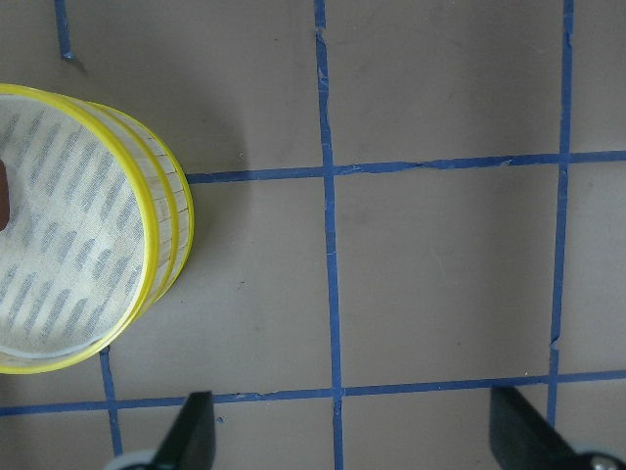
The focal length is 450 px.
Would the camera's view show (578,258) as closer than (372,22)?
No

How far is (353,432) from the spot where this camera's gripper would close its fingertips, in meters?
0.381

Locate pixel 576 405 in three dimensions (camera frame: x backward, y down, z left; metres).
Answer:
(-0.503, 0.190, -0.290)

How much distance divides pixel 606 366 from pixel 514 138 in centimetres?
27.3

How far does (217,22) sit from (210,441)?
15.56 inches

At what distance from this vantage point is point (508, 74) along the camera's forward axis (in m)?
0.438

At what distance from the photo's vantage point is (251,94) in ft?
1.443

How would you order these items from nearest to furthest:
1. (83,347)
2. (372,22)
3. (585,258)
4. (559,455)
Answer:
(559,455) < (83,347) < (372,22) < (585,258)

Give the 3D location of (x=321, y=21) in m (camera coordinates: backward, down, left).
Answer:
(-0.428, -0.201, -0.006)

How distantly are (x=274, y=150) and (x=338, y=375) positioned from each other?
0.815ft

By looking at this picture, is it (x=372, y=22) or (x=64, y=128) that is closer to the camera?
(x=64, y=128)

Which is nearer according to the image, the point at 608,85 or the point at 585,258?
the point at 608,85

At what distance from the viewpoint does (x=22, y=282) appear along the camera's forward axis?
380mm

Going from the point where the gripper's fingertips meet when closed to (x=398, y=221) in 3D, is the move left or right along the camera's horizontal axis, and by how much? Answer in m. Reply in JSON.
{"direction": "right", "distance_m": 0.073}

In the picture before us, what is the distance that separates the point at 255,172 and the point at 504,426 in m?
0.358

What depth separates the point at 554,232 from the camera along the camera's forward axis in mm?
467

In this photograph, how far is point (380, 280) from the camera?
1.555 feet

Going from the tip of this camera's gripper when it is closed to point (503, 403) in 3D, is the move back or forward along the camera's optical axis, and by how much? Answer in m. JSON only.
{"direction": "back", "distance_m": 0.024}

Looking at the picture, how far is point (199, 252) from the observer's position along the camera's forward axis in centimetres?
46.6

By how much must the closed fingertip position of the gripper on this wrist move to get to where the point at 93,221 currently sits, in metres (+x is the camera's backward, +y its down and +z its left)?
(-0.212, -0.068, 0.193)

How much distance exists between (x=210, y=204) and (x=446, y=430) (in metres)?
0.356

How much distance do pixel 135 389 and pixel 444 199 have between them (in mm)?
384

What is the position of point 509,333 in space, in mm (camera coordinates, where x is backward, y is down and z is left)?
(-487, 105, -208)

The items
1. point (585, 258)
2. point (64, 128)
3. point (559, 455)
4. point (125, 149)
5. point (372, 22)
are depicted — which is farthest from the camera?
point (585, 258)

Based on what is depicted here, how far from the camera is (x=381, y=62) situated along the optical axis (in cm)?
43.5

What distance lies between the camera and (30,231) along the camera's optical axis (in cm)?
37.3

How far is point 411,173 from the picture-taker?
453mm
